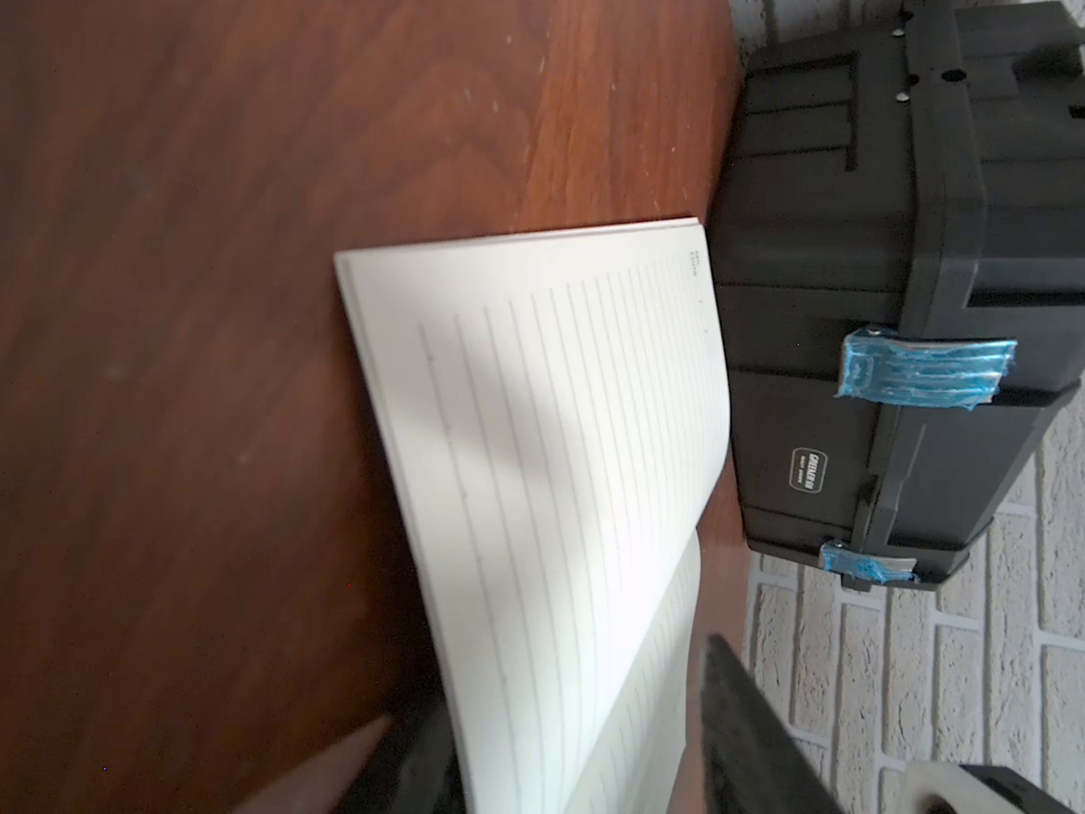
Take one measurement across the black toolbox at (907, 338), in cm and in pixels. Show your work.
Actual size ≈ 34.1 cm
Edge pixels: (859, 551), (983, 8)
Size in the image = sqrt((983 - 859)^2 + (551 - 8)^2) = 557 px
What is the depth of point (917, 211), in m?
0.22
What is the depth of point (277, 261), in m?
0.06
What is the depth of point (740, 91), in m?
0.33
